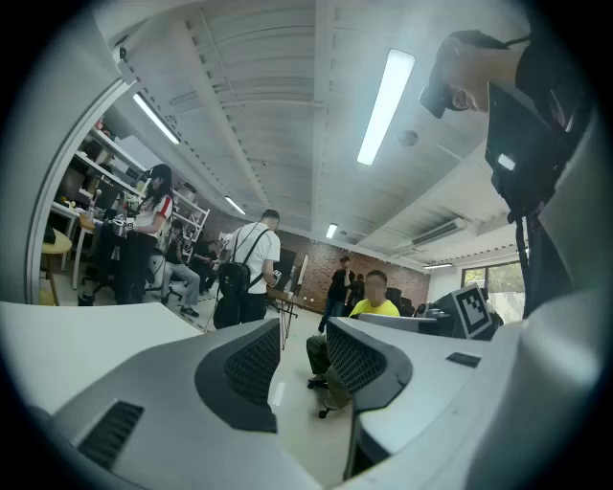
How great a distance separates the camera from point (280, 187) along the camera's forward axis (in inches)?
129.52

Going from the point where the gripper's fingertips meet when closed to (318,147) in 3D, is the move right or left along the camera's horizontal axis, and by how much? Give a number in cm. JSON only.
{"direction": "right", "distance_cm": 15.6}

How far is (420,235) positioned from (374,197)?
1928mm

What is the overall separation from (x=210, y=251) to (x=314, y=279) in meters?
3.362

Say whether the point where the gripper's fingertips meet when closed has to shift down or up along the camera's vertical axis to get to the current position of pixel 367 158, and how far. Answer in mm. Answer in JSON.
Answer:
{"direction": "up", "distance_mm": 1027}

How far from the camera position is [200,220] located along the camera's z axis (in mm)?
3703

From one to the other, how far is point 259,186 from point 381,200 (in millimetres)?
2847

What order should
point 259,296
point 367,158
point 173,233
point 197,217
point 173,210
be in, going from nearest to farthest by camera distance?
1. point 259,296
2. point 367,158
3. point 173,233
4. point 173,210
5. point 197,217

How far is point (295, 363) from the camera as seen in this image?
1.613 meters

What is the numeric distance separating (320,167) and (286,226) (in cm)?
347.8

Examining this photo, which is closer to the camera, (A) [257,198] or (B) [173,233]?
(B) [173,233]

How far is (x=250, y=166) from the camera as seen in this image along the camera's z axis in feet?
8.912

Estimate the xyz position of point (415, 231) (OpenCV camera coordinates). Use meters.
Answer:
(2.787, -0.375, 3.183)

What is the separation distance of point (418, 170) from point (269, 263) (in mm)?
2301

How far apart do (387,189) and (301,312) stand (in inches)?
155.41

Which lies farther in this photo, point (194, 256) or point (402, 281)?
point (402, 281)

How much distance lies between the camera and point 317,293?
4.869m

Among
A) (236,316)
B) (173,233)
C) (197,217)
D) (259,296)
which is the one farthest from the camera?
(197,217)

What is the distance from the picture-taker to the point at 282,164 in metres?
2.467

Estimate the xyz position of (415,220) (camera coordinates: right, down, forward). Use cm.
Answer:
(245.0, -56.7, 278.2)

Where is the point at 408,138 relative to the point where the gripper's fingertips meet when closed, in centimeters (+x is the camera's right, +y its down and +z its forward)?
(93.3, -104.4, 87.2)

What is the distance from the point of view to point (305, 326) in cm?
311.5

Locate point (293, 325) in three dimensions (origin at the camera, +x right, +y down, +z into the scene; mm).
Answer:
(-273, 1764, 2937)

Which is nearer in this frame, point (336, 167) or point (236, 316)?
point (236, 316)

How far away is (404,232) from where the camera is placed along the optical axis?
134.46 inches

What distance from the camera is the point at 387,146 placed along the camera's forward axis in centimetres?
149.7

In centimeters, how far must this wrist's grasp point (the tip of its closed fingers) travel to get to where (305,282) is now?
498.9
